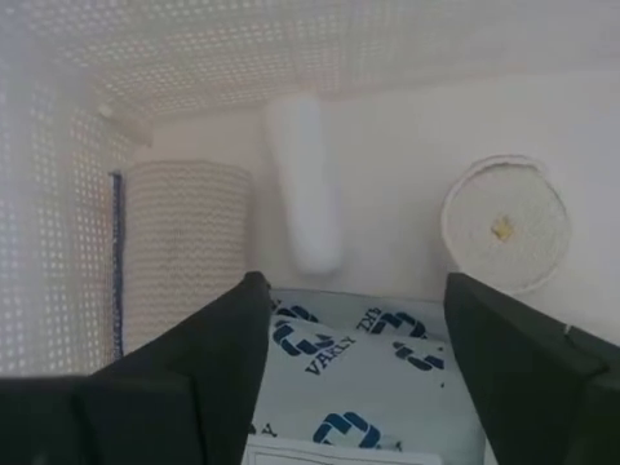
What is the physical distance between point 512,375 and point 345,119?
0.512 ft

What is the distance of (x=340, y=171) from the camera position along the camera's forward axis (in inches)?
8.01

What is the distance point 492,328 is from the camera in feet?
0.266

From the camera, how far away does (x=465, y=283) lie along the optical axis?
0.098 meters

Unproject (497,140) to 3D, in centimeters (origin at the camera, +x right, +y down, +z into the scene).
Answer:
(9.2, -4.5, 20.0)

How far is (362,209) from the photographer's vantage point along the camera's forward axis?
0.660 ft

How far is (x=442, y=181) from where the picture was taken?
0.656 ft

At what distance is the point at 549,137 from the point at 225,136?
0.159m

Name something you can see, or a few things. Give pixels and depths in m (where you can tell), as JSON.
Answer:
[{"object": "round white roll", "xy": [508, 226], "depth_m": 0.129}, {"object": "white tube", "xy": [300, 194], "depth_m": 0.184}, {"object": "ribbed bandage roll", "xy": [186, 246]}]

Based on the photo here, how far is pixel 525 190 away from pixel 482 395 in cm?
7.3

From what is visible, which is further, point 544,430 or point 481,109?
point 481,109

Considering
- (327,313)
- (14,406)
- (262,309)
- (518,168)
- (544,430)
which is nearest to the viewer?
(14,406)

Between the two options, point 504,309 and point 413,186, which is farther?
point 413,186

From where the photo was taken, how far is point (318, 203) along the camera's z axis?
0.183m

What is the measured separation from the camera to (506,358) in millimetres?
76

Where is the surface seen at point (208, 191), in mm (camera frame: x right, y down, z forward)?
(-40, -16, 163)

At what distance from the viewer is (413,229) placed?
199mm

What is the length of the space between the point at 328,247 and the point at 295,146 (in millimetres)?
48
